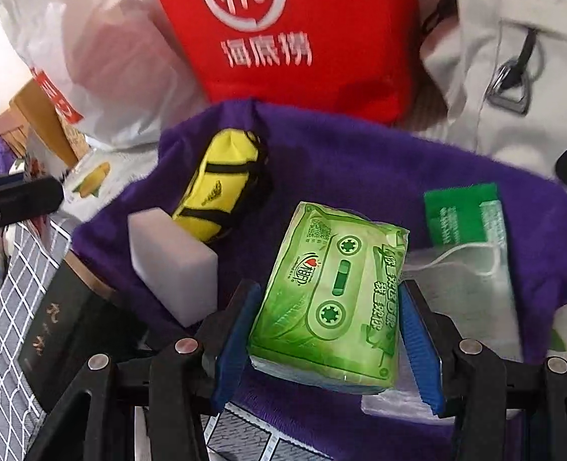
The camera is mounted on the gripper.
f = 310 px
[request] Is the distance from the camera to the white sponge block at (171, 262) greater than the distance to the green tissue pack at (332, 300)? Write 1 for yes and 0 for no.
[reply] 1
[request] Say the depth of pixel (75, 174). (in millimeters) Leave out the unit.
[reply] 420
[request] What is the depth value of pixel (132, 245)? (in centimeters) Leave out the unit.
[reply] 21.7
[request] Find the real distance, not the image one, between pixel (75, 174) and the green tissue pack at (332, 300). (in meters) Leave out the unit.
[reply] 0.491
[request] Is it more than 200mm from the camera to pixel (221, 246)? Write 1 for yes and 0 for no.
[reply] 1
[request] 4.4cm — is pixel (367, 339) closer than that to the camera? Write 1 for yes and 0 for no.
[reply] 0
